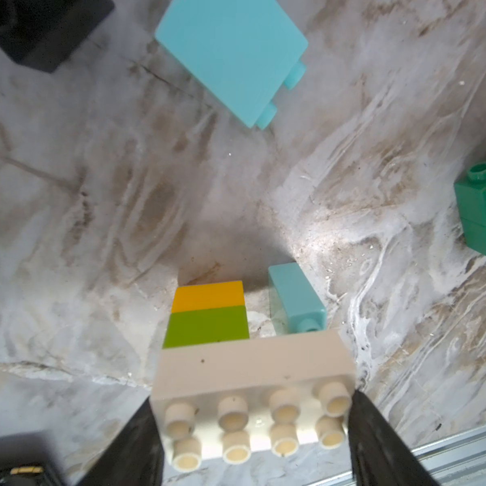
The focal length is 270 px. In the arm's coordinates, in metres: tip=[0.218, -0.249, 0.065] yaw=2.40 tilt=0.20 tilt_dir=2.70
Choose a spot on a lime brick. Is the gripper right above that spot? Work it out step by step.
Lime brick: at (206, 325)
Going straight down, the gripper lands at: (257, 407)
Error right in the picture ≈ -0.015 m
Error up in the picture ≈ 0.018 m
Picture right, in the arm's axes = (cos(yaw), sin(yaw)) = (cos(2.40), sin(2.40)) = (-0.737, 0.675)
Picture up, in the arm's axes = (-sin(yaw), cos(yaw)) = (-0.675, -0.737)
Move = error right · picture right + error up · picture up = -0.015 · (-0.737, 0.675) + 0.018 · (-0.675, -0.737) = (-0.001, -0.023) m
Goal = tip + move = (0.218, -0.249) + (-0.001, -0.023) = (0.217, -0.272) m
Length of the move = √((-0.001)² + (-0.023)²) = 0.023 m
Lined up (within 0.02 m)? 0.023 ≥ 0.02, so no
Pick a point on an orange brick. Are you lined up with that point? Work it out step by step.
Orange brick: at (208, 296)
Going straight down, the gripper lands at: (257, 407)
Error right in the picture ≈ -0.014 m
Error up in the picture ≈ 0.020 m
Picture right, in the arm's axes = (cos(yaw), sin(yaw)) = (cos(2.40), sin(2.40)) = (-0.737, 0.675)
Picture up, in the arm's axes = (-sin(yaw), cos(yaw)) = (-0.675, -0.737)
Move = error right · picture right + error up · picture up = -0.014 · (-0.737, 0.675) + 0.020 · (-0.675, -0.737) = (-0.003, -0.024) m
Goal = tip + move = (0.218, -0.249) + (-0.003, -0.024) = (0.215, -0.273) m
Length of the move = √((-0.003)² + (-0.024)²) = 0.024 m
Lined up (within 0.02 m)? 0.024 ≥ 0.02, so no
